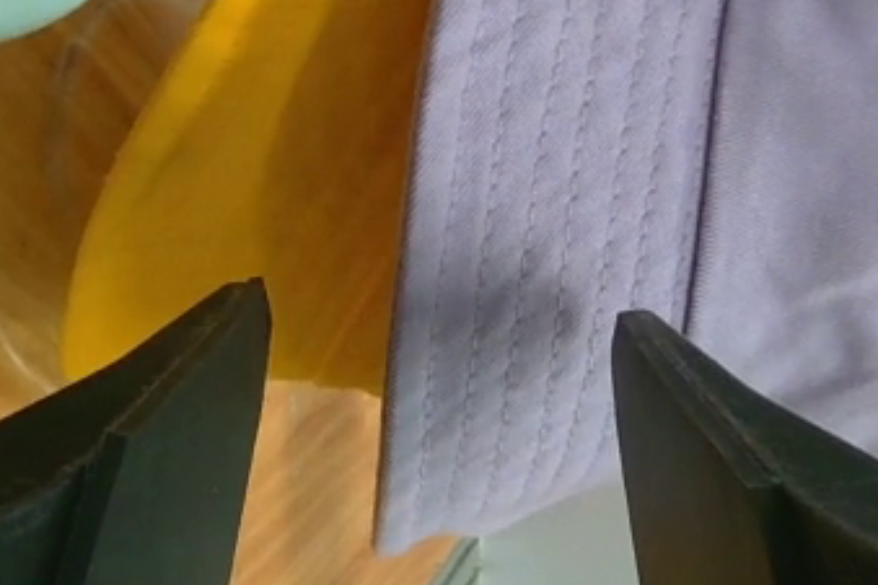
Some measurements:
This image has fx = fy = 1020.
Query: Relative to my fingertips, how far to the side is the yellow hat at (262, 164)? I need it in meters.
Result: Left: 0.030m
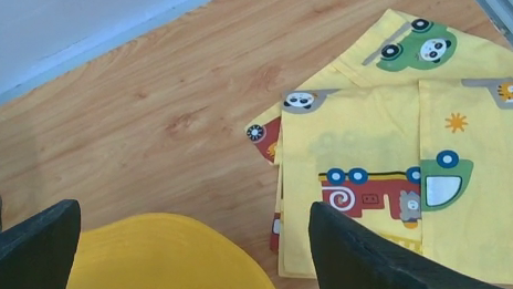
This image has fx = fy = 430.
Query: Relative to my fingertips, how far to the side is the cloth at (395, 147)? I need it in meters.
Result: Right: 0.193m
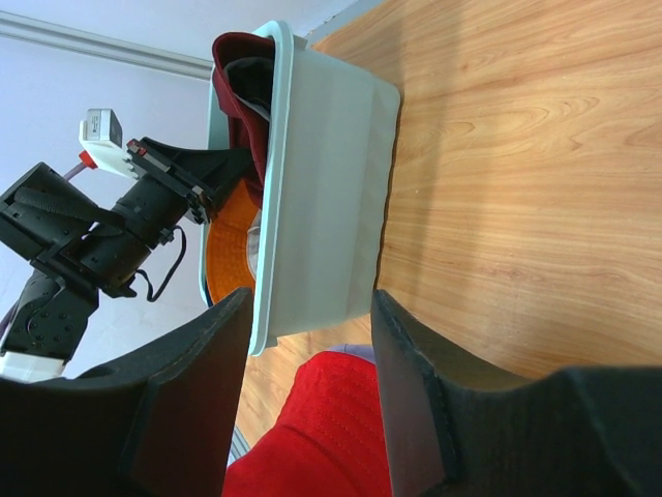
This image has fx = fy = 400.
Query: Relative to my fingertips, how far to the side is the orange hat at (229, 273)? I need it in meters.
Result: Left: 0.111m
